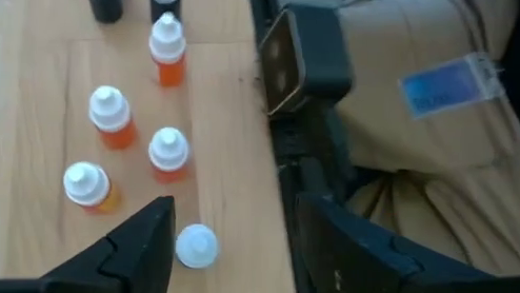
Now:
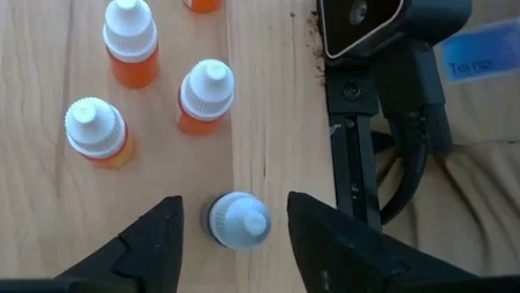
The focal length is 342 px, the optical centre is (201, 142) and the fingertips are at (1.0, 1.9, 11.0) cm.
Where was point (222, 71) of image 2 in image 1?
[173, 136]
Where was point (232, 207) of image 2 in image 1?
[192, 238]
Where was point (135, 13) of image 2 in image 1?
[111, 99]
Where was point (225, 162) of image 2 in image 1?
[192, 201]
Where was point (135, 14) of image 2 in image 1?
[111, 100]
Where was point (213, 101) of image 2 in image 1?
[171, 157]
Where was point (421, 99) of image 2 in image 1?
[331, 142]
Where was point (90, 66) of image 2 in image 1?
[82, 134]
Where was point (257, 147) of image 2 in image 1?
[217, 186]
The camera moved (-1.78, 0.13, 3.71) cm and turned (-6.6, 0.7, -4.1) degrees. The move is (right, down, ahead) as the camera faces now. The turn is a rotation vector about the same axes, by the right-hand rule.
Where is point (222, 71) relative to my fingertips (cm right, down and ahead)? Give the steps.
In image 1: (173, 136)
Lens distortion: small
With the camera's turn undone = (173, 136) rotated by (6.6, -0.7, 4.1) degrees = (170, 94)
Disparity in x = 170 − 222 = -52 px
Pixels from centre = 170 − 201 = -31 px
Depth = (focal length × move right − pixels from centre × move ahead) ÷ disparity = (342 × (-1.78) − (-31) × 3.71) ÷ (-52) = (-608.76 − (-115.01)) ÷ (-52) = -493.75 ÷ (-52) = 9.5 cm
Right of the camera = (x − centre x) × depth ÷ focal length = (222 − 201) × 9.5 ÷ 342 = 0.6 cm
Down from the camera = (y − centre y) × depth ÷ focal length = (71 − 142) × 9.5 ÷ 342 = -2.0 cm
From the fingertips = (right, down, depth) − fingertips = (0.6, -2.0, 9.5) − (1.0, 1.9, 11.0) = (-0.4, -3.9, -1.5) cm
Would closing now pinch that exact spot? no
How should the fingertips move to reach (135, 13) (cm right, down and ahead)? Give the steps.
In image 1: (111, 99)
Lens distortion: small
With the camera's turn undone = (111, 99) rotated by (6.6, -0.7, 4.1) degrees = (109, 51)
Disparity in y = 51 − 13 = 38 px
Pixels from centre = 51 − 142 = -91 px
Depth = (focal length × move down − pixels from centre × move ahead) ÷ disparity = (342 × 0.13 − (-91) × 3.71) ÷ 38 = (44.46 − (-337.61)) ÷ 38 = 382.07 ÷ 38 = 10.1 cm
Right of the camera = (x − centre x) × depth ÷ focal length = (135 − 201) × 10.1 ÷ 342 = -1.9 cm
Down from the camera = (y − centre y) × depth ÷ focal length = (13 − 142) × 10.1 ÷ 342 = -3.8 cm
From the fingertips = (right, down, depth) − fingertips = (-1.9, -3.8, 10.1) − (1.0, 1.9, 11.0) = (-2.9, -5.7, -0.9) cm
Would closing now pinch that exact spot? no
